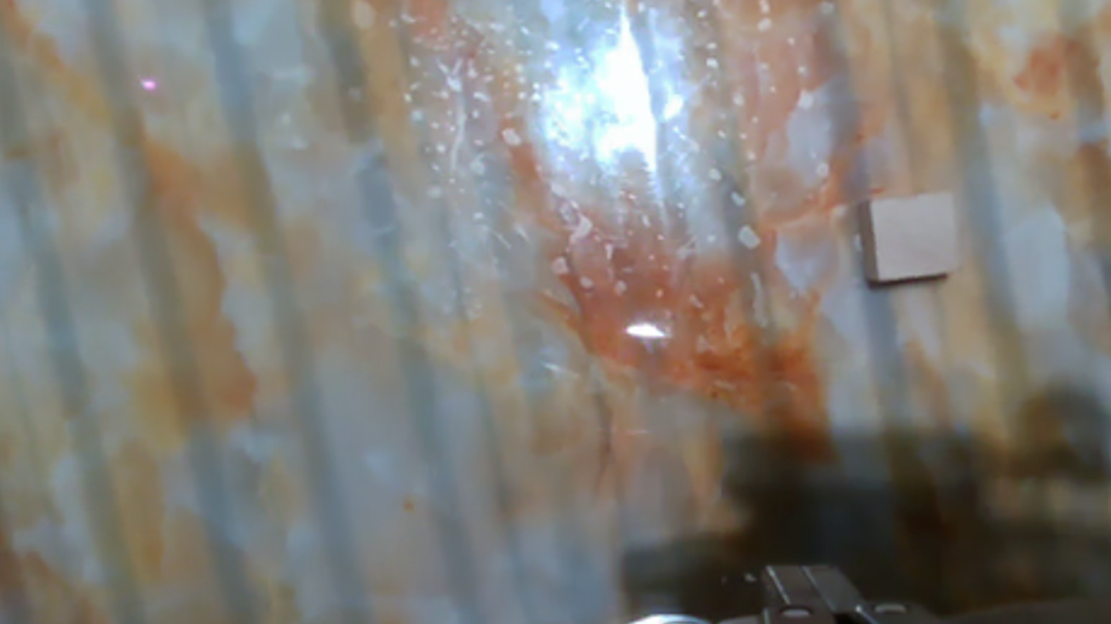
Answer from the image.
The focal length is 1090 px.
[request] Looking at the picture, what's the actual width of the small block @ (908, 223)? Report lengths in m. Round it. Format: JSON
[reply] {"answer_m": 0.03}
